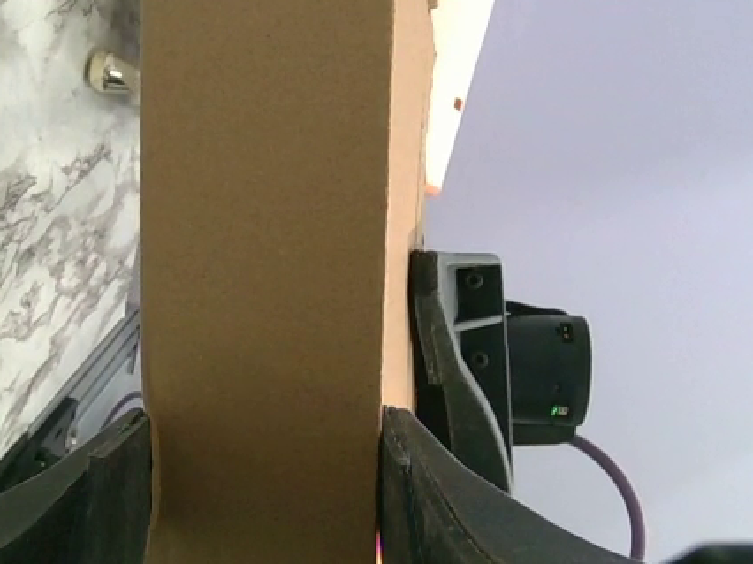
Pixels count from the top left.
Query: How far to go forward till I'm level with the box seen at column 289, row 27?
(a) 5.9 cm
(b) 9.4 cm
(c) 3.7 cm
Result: (c) 3.7 cm
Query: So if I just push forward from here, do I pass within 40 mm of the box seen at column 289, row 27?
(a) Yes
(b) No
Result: (b) No
